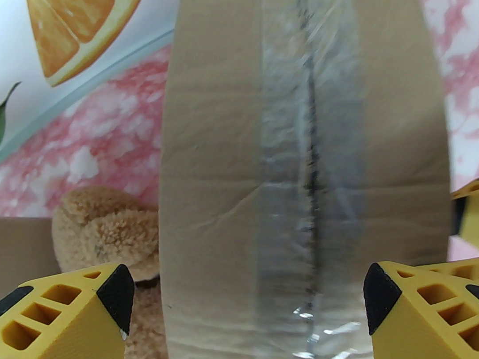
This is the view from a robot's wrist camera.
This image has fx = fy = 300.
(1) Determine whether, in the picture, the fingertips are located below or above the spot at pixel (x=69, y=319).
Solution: Above.
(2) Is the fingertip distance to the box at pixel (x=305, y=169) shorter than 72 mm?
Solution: Yes.
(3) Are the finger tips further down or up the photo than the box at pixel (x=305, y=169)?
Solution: Down.
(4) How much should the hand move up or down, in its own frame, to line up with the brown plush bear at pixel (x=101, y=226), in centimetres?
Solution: 6.0 down
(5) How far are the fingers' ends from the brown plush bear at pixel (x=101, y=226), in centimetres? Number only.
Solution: 13.9
